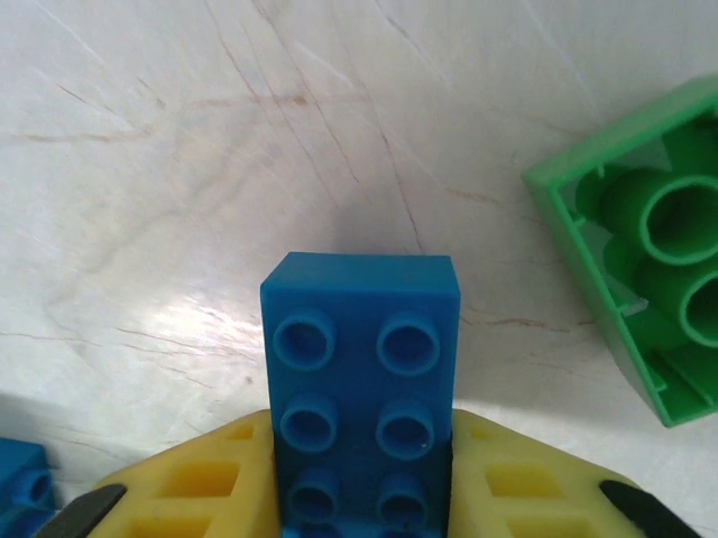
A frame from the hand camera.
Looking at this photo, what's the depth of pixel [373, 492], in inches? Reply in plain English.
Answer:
Pixel [373, 492] appears at a camera distance of 3.1 inches.
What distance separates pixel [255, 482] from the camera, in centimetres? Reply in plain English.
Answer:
Relative to the camera, pixel [255, 482] sits at a depth of 6.4 centimetres.
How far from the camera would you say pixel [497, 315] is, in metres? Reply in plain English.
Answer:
Relative to the camera, pixel [497, 315] sits at a depth of 0.097 metres.
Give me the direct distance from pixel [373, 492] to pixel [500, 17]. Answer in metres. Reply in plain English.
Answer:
The direct distance between pixel [373, 492] and pixel [500, 17] works out to 0.090 metres.
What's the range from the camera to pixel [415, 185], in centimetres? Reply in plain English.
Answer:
The estimated depth of pixel [415, 185] from the camera is 9.2 centimetres.
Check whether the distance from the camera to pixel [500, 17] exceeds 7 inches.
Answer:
No.
